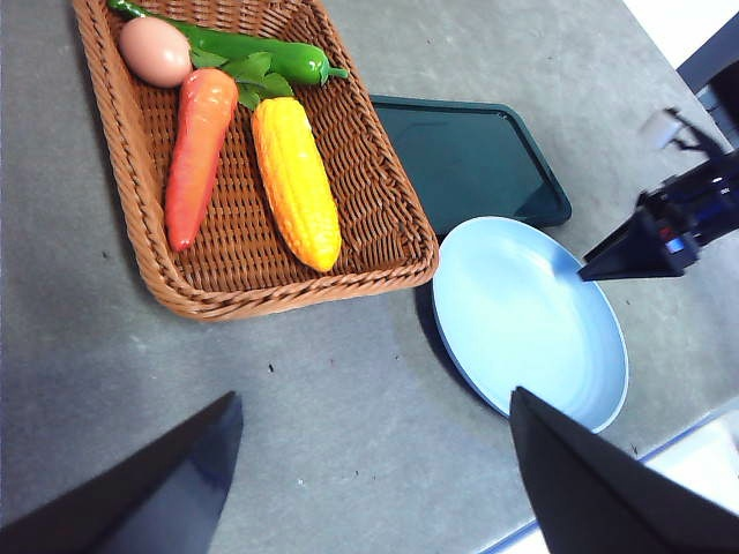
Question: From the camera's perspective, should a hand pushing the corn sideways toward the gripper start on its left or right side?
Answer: left

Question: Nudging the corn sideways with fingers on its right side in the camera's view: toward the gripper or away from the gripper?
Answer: away from the gripper

